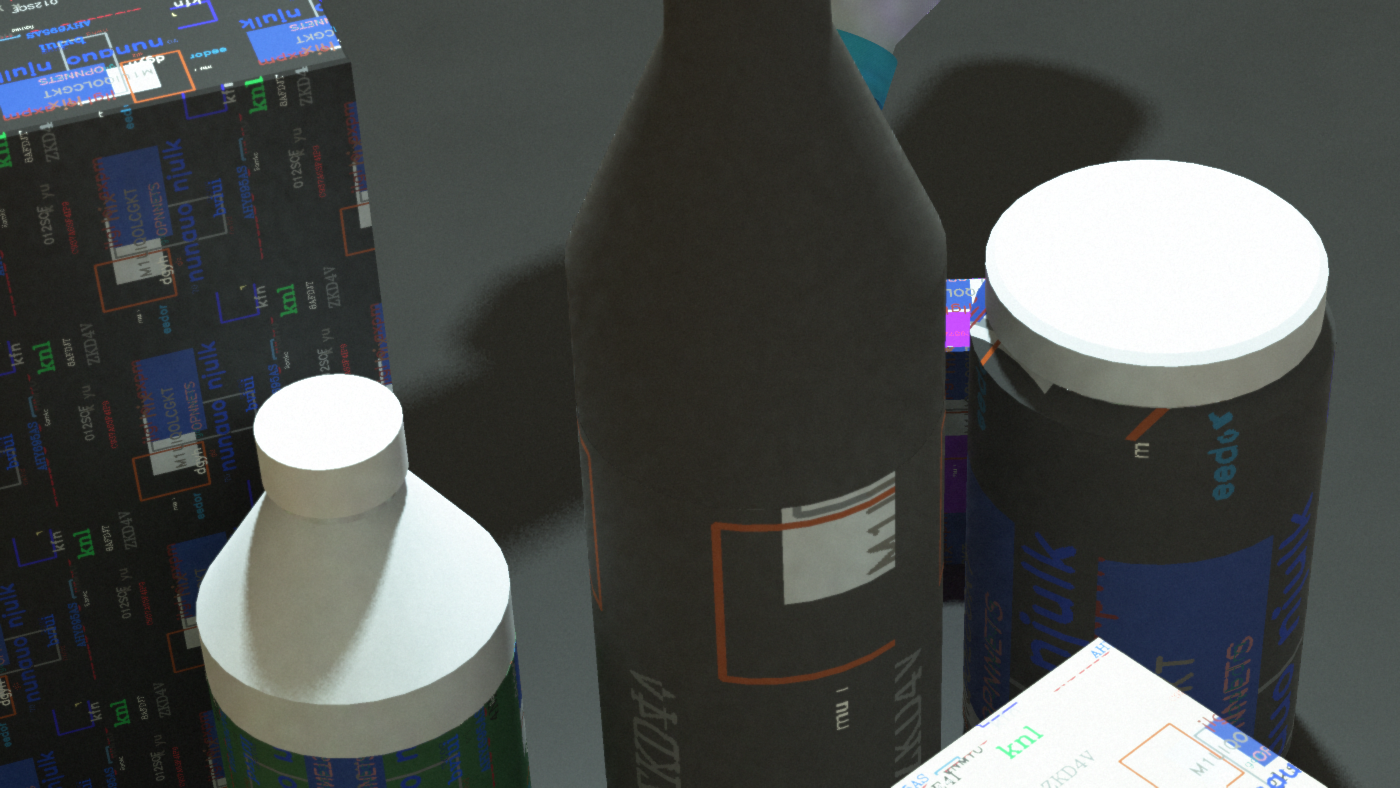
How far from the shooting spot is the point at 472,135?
3.280 feet

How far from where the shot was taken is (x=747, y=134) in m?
0.596

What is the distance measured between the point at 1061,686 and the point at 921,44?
0.430 metres

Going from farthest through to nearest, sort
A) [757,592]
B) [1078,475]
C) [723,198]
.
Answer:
[1078,475], [757,592], [723,198]

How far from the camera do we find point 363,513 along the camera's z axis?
0.648 metres

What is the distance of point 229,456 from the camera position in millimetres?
705

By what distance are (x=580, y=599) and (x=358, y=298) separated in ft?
0.544

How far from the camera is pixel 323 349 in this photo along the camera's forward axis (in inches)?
27.40

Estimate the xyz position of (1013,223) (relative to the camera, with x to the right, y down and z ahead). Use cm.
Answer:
(6.9, -3.8, 70.8)

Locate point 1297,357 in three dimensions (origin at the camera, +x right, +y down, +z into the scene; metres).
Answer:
(0.128, -0.008, 0.685)

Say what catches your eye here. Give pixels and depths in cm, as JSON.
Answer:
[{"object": "jar", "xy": [1147, 438], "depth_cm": 67.9}]

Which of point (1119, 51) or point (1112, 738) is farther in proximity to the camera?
point (1119, 51)

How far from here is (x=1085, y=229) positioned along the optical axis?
2.313ft

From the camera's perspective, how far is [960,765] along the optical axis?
619 mm

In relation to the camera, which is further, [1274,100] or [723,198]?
[1274,100]

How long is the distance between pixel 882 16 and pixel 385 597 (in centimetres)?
26.4

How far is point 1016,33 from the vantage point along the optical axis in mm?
1033

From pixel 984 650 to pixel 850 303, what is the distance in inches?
6.52
